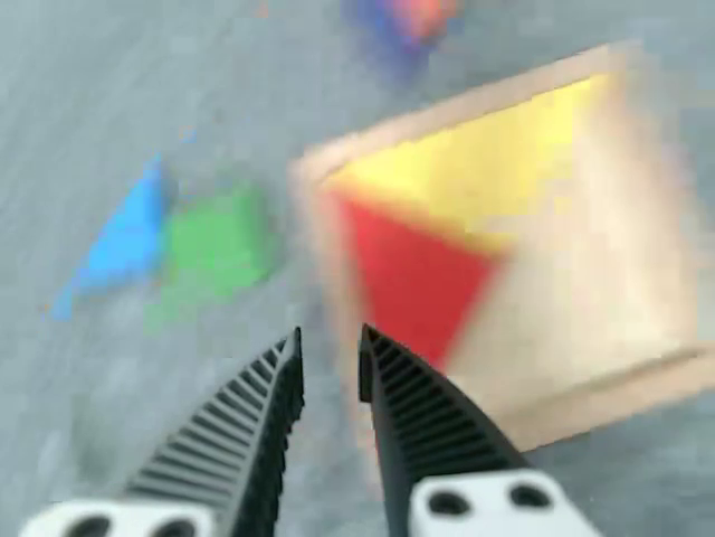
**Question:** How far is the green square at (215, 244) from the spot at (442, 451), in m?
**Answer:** roughly 0.112 m

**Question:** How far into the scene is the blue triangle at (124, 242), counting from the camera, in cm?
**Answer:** roughly 17.2 cm

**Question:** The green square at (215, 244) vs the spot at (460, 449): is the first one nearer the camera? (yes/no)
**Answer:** no

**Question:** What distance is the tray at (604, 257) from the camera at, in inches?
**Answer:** roughly 6.2 in

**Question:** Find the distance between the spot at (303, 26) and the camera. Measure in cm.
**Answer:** roughly 18.0 cm

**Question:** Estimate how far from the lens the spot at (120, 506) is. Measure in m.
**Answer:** roughly 0.069 m

